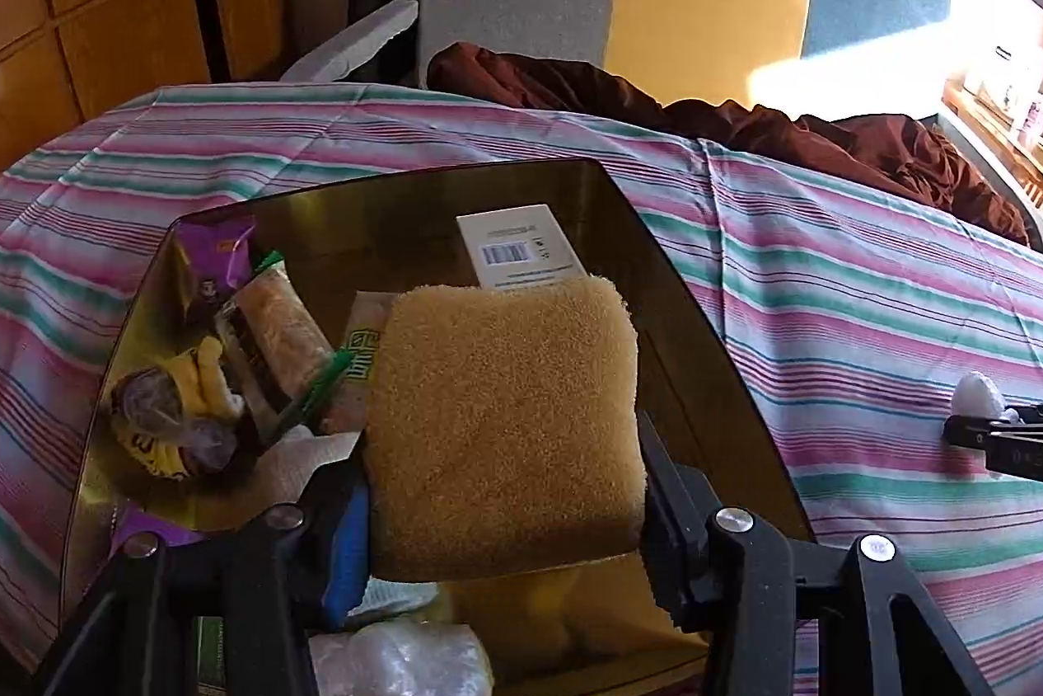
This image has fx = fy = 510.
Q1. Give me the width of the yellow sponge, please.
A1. ~52 mm.

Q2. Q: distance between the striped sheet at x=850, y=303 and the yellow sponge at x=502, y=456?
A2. ~322 mm.

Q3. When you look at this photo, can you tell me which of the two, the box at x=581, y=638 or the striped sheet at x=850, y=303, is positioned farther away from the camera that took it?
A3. The striped sheet.

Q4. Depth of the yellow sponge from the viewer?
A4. ~90 mm.

